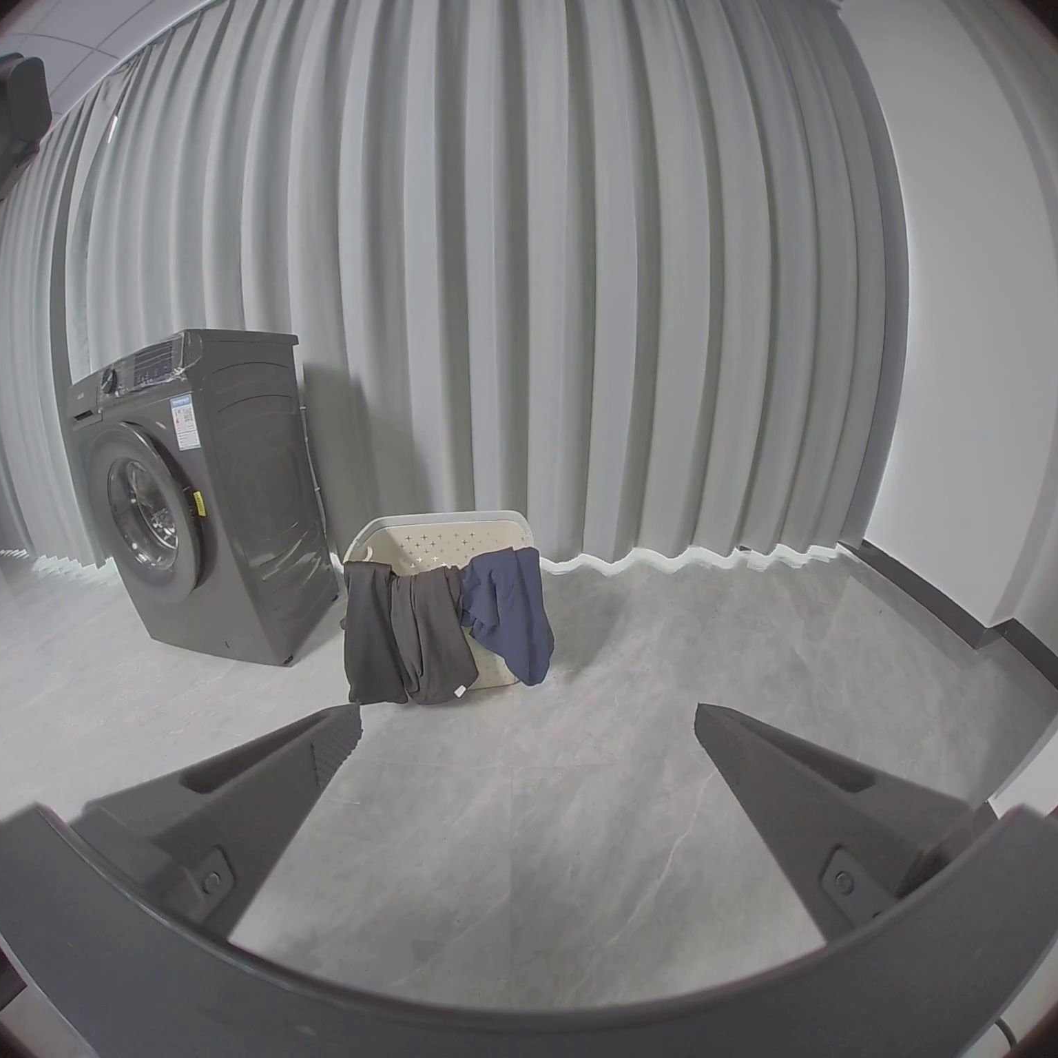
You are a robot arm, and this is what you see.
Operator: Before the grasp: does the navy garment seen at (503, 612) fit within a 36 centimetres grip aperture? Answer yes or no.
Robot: Yes.
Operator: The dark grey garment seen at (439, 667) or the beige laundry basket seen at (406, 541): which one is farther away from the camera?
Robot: The beige laundry basket.
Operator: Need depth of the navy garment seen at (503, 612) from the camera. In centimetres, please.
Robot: 63.1 centimetres.
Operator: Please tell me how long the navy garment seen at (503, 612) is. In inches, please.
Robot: 9.2 inches.
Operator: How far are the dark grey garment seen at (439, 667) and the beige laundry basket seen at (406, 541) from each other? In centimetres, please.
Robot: 34.5 centimetres.
